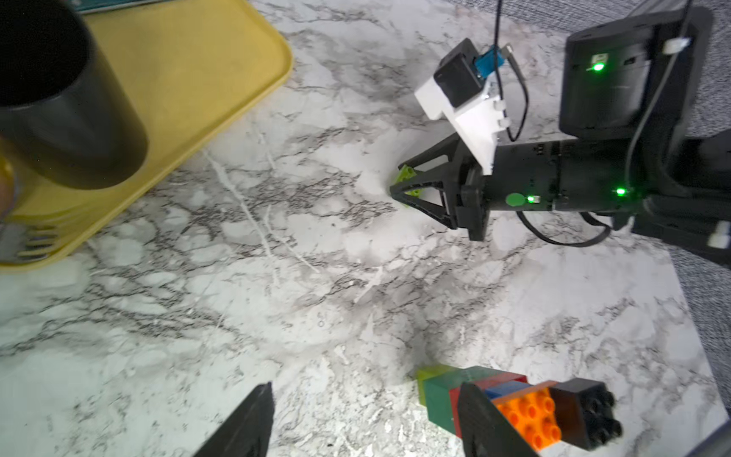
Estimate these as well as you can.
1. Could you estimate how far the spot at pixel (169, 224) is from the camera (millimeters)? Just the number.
233
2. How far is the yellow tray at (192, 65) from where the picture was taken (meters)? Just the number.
0.267
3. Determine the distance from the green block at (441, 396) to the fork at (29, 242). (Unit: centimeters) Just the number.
31.9
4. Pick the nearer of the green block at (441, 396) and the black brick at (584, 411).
black brick
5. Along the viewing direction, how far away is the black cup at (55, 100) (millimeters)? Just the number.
151
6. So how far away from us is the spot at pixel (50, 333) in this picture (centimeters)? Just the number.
19.1
